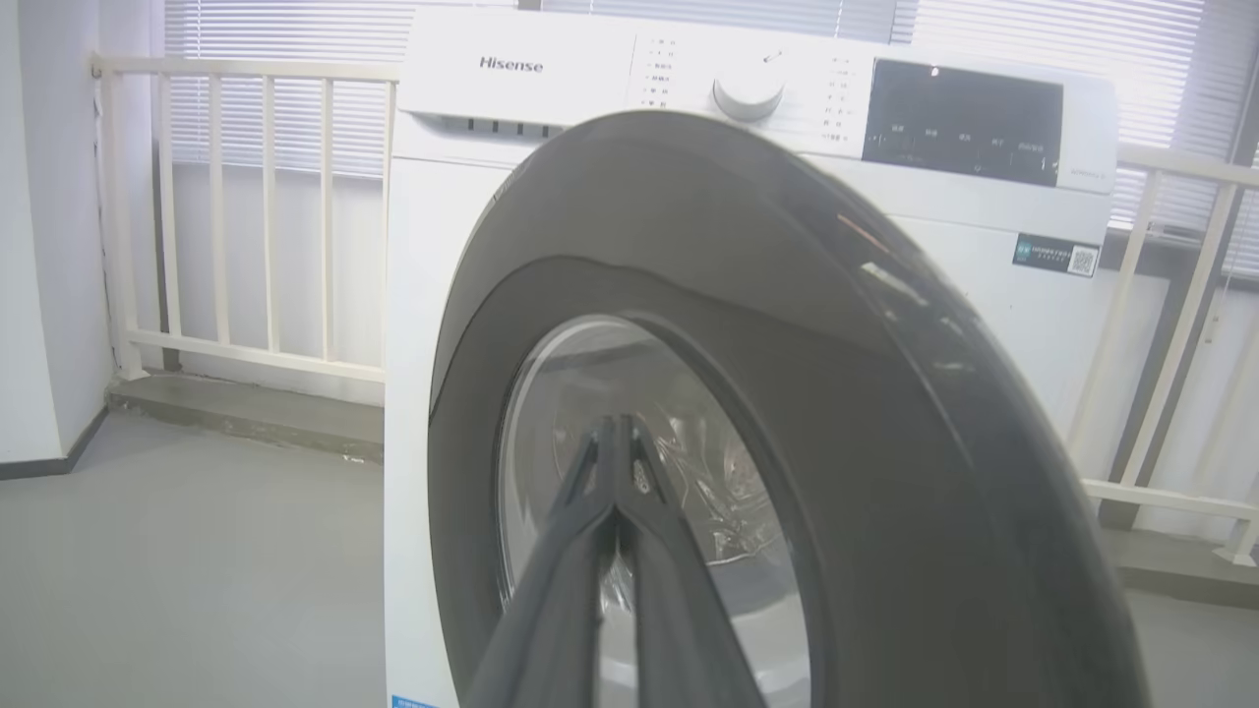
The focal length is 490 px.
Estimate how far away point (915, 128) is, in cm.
37.2
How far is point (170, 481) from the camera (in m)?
1.08
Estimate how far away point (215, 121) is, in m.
1.22
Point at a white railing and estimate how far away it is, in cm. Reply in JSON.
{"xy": [111, 67], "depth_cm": 117.3}
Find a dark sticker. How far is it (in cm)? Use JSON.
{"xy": [1050, 254], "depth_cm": 36.8}
